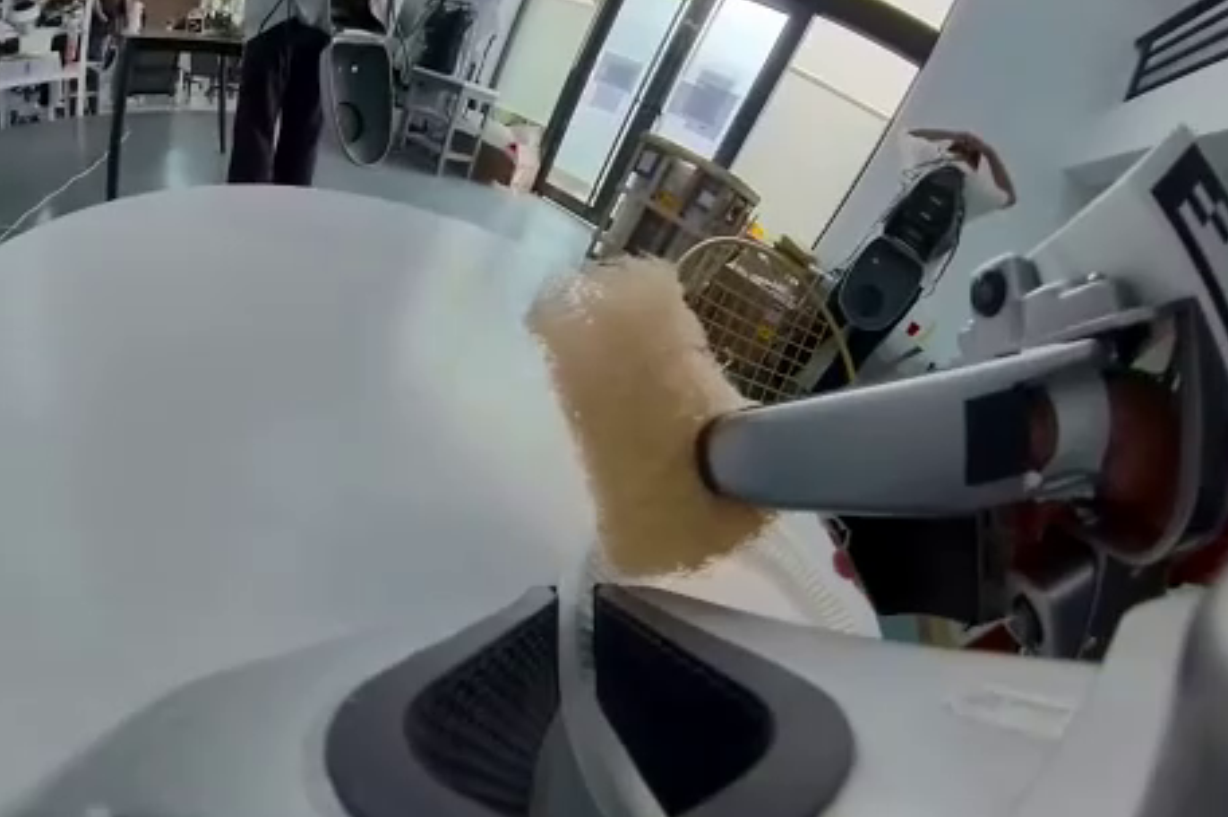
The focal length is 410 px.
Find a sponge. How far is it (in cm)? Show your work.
Location: (640, 382)
Opposite edges: (604, 263), (700, 565)
Span in pixels = √((700 − 604)² + (565 − 263)²) = 317 px
True span ≈ 9.3 cm
Distance = focal length × true span ÷ span in pixels = 410 × 9.3 ÷ 317 = 12.0 cm
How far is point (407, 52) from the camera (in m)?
3.074
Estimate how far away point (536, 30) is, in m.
3.225
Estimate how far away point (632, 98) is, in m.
3.090
